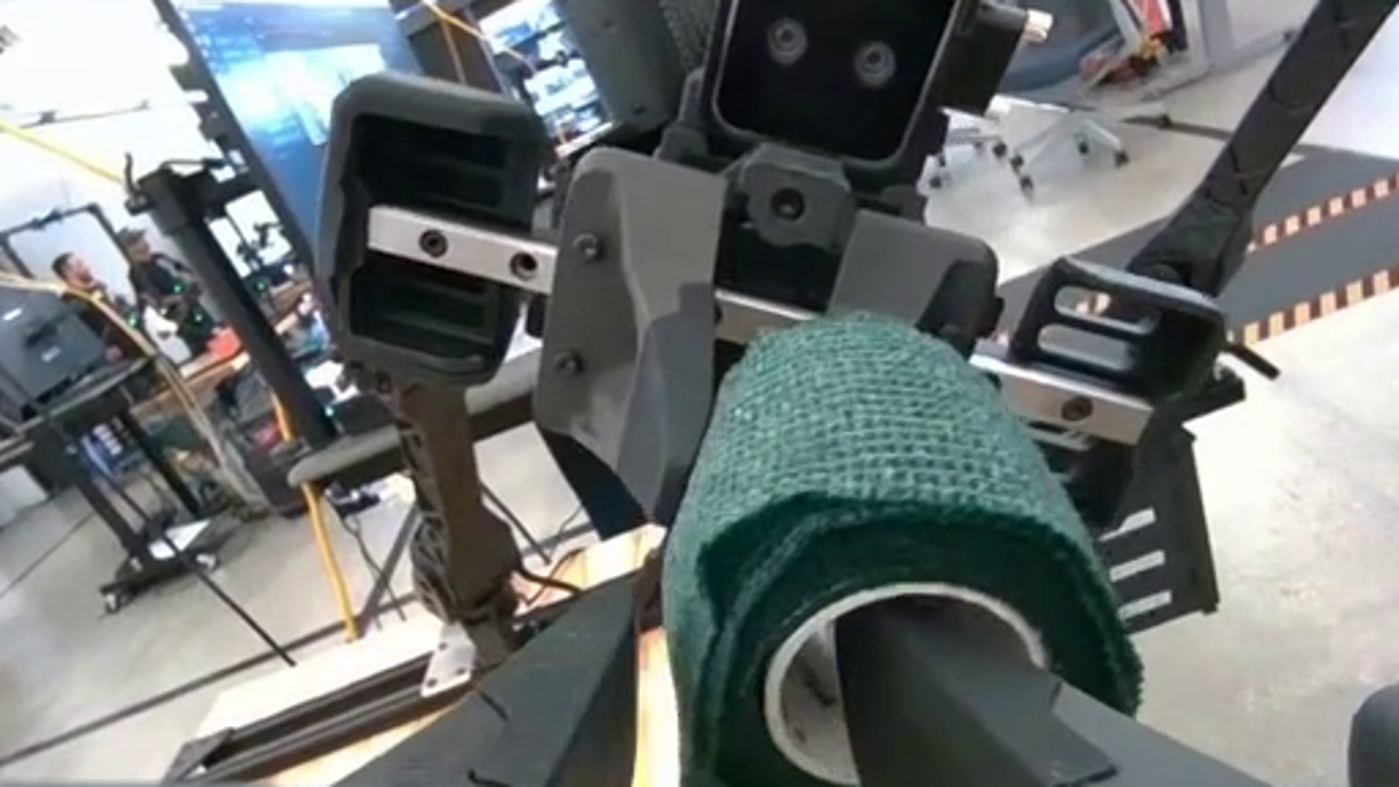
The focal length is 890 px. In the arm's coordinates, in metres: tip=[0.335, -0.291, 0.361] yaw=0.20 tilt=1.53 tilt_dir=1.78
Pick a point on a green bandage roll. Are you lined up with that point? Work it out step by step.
Green bandage roll: pixel (892, 586)
Where the gripper would land if lowered vertically: (744, 624)
Gap right in the image ≈ 0.018 m
Gap up in the image ≈ -0.015 m (measured parallel to the ground, though from here the point appears above the landing spot)
Image right, in the arm's axes = (cos(yaw), sin(yaw)) = (cos(0.20), sin(0.20)) = (0.980, 0.199)
Image up, in the arm's axes = (-sin(yaw), cos(yaw)) = (-0.199, 0.980)
Move = gap right × image right + gap up × image up = 0.018 × (0.980, 0.199) + (-0.015) × (-0.199, 0.980) = (0.021, -0.011) m
New position = tip + move = (0.335, -0.291) + (0.021, -0.011) = (0.356, -0.302) m
Distance to move = √(0.021² + (-0.011)²) = 0.024 m
Lined up (within 0.02 m)? 0.024 ≥ 0.02, so no
